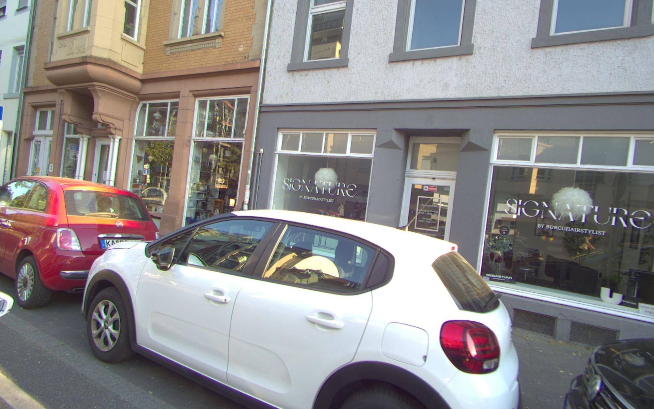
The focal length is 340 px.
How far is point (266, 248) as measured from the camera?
387cm

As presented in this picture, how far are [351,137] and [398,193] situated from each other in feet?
4.78

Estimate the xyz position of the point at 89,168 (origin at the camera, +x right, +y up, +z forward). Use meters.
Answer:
(-7.64, 1.38, 10.72)

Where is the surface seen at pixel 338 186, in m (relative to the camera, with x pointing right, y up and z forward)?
(0.20, 0.53, 6.71)

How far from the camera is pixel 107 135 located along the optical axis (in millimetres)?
10281

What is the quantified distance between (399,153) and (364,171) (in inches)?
229

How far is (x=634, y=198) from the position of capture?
7.34 metres

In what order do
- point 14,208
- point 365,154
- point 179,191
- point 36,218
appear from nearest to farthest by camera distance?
point 36,218, point 14,208, point 365,154, point 179,191

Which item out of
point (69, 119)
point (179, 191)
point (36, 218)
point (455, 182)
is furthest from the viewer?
point (69, 119)

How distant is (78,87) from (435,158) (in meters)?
9.86

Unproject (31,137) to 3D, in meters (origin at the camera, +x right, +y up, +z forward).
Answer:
(-11.68, 2.86, 13.20)

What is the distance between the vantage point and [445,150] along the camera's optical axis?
6.45m

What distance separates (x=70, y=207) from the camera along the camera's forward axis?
160 inches

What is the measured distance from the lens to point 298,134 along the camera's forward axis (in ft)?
24.2

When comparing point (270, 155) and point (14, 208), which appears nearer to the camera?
point (14, 208)

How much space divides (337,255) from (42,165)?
14667 mm

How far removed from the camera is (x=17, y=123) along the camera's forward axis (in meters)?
13.2

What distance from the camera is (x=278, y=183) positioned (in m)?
7.86

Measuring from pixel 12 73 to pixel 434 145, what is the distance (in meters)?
17.7

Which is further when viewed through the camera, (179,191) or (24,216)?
(179,191)

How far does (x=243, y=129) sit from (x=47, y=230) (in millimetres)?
5143

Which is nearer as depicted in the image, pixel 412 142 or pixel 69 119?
pixel 412 142

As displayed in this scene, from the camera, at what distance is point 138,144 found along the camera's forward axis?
10316 millimetres
